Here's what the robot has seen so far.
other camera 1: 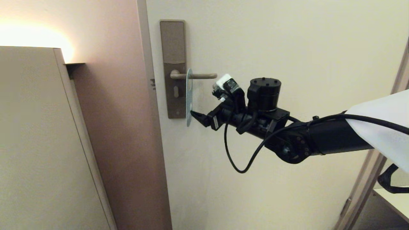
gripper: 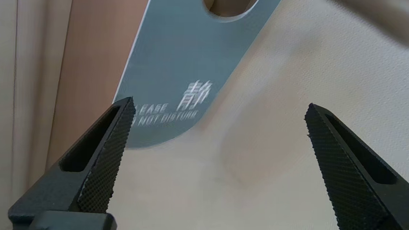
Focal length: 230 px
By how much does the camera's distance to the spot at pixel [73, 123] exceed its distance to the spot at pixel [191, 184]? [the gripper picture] 31.7 cm
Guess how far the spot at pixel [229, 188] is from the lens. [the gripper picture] 21.7 cm
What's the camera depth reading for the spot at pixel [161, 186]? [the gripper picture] 28.2 cm
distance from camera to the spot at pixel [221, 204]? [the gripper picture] 22.8 cm
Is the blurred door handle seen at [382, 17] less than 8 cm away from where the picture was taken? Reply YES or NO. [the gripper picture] NO
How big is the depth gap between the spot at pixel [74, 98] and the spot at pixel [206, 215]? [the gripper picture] 29.2 cm
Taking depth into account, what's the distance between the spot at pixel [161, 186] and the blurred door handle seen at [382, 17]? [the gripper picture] 25.6 cm
